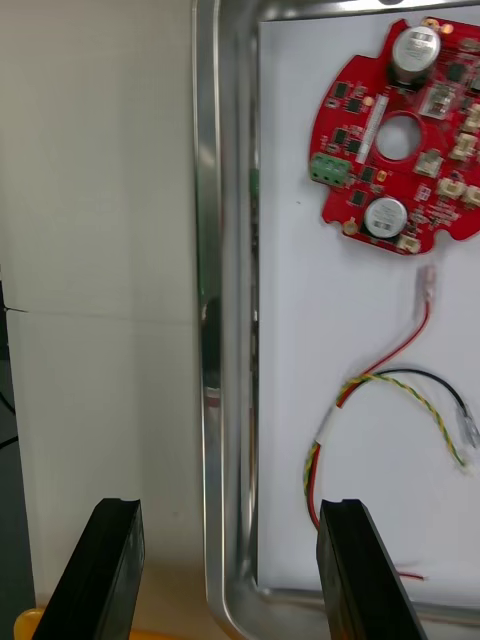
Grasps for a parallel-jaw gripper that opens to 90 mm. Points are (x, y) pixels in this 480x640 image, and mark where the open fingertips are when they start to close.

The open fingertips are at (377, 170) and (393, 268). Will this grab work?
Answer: Yes

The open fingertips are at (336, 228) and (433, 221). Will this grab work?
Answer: Yes

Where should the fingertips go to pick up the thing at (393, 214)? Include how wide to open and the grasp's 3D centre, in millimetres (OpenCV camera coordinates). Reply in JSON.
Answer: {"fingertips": [[346, 195], [421, 247]], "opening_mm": 39, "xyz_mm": [65, -42, 169]}

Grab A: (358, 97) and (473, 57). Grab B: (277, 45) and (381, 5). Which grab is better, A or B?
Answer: A

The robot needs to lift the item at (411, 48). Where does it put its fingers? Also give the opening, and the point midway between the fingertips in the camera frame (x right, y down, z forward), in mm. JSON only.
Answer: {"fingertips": [[362, 58], [463, 67]], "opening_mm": 38, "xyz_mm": [72, -103, 156]}

